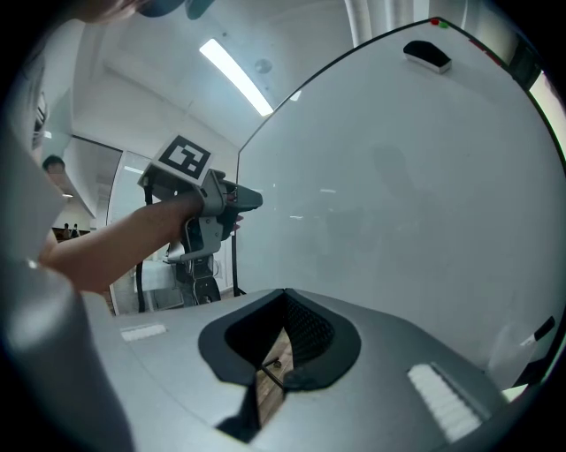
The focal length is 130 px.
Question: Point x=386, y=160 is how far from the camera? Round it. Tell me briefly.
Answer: I'd estimate 21 cm.

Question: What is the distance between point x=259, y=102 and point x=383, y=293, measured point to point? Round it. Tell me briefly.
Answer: Straight line: 200 cm.

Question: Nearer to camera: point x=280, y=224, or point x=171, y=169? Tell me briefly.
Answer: Point x=171, y=169 is nearer.

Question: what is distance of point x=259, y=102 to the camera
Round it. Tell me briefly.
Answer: Roughly 129 cm.

